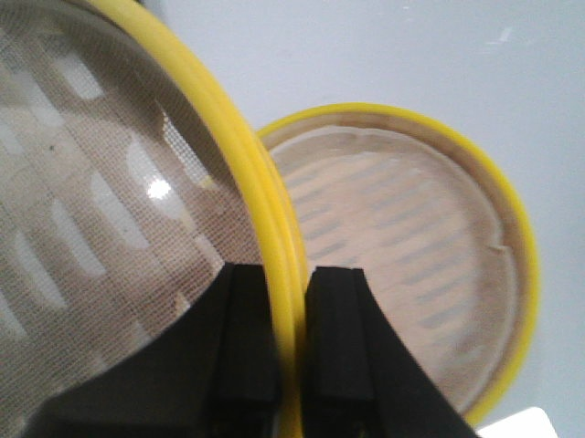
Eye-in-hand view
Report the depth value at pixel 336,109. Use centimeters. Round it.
I'd estimate 30 cm.
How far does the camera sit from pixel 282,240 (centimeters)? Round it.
Roughly 10 cm.
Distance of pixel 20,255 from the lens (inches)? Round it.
It's roughly 6 in from the lens.
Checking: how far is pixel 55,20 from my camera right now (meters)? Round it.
Roughly 0.15 m.
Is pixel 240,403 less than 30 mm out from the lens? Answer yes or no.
no
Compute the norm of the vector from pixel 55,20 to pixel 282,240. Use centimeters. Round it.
Somewhere around 12 cm.
